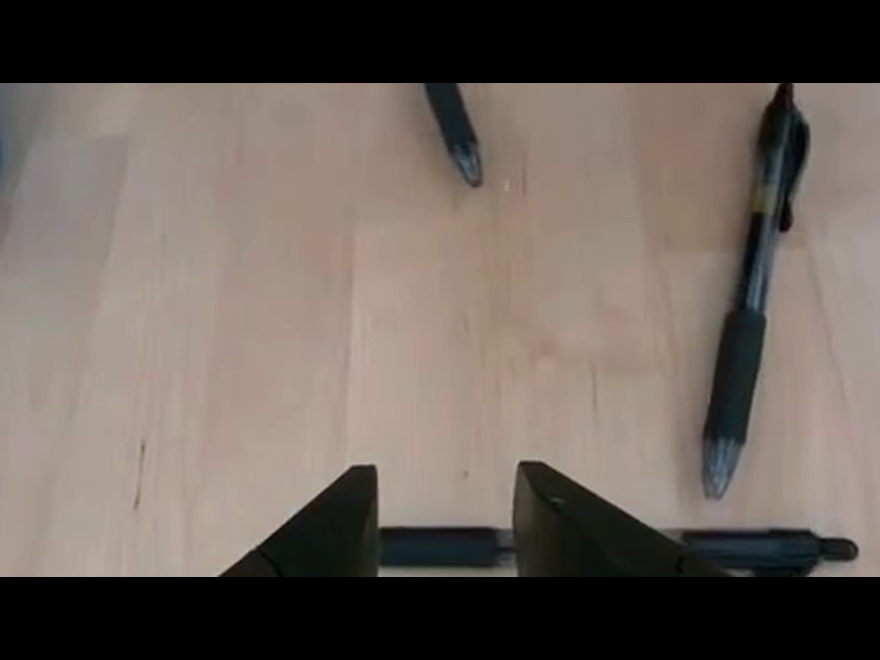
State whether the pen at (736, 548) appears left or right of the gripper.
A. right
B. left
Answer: A
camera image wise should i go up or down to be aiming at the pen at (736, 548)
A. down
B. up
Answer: A
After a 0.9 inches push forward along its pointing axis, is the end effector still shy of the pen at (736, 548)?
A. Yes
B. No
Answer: A
